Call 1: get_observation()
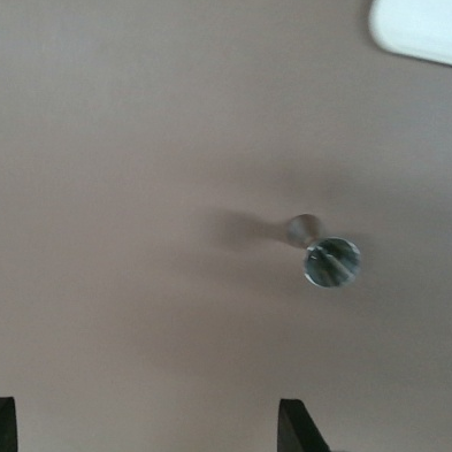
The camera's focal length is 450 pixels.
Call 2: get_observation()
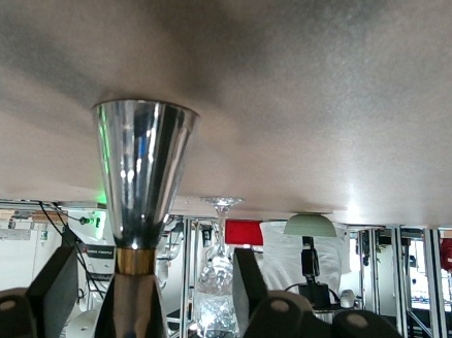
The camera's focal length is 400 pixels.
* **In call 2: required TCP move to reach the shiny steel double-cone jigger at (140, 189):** Left: 2 mm; up: 46 mm; back: 31 mm.
